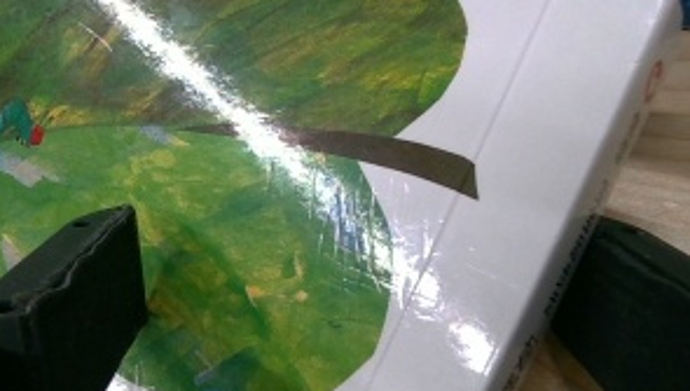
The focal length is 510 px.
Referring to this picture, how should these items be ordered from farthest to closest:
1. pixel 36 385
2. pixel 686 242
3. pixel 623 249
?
pixel 686 242 → pixel 623 249 → pixel 36 385

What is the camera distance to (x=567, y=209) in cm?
7.9

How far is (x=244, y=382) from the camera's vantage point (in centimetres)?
8.2

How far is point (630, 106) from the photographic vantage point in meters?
0.08

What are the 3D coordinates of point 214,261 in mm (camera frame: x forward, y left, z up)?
(88, 23, -12)

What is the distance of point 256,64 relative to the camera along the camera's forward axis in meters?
0.10

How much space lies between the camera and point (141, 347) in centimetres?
8.6

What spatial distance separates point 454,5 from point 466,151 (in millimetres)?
26

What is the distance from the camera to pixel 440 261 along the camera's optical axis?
81mm

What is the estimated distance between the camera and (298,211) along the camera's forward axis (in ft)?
0.29

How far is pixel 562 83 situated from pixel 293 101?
45 mm

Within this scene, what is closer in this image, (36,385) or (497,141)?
(36,385)

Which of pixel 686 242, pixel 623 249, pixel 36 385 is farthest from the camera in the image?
pixel 686 242

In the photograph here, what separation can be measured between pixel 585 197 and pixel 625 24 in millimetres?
27

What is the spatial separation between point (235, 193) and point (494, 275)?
46mm

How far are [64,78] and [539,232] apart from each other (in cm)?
9.9

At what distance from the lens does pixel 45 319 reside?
0.195 feet

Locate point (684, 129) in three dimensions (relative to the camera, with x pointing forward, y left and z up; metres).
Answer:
(0.115, -0.072, 0.014)

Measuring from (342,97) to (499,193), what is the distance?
0.03 metres

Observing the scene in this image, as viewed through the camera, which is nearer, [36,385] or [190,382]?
[36,385]

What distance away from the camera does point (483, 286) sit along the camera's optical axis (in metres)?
0.08

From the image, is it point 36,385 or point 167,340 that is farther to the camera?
point 167,340

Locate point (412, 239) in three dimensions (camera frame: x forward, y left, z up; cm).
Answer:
(8.2, -1.1, -0.7)
